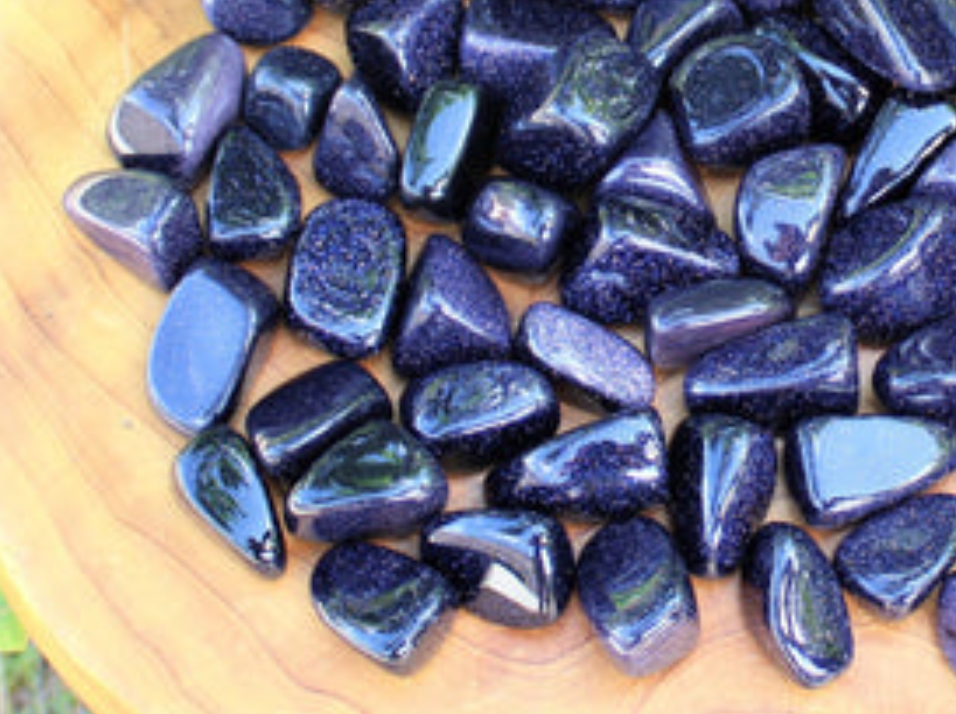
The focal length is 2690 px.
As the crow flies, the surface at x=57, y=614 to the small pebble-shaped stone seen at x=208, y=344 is 4.3 centimeters.
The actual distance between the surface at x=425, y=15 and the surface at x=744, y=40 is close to 4.9 centimeters.
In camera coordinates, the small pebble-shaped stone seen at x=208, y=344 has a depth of 39.0 centimeters.
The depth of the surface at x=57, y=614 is 38.0 centimeters.
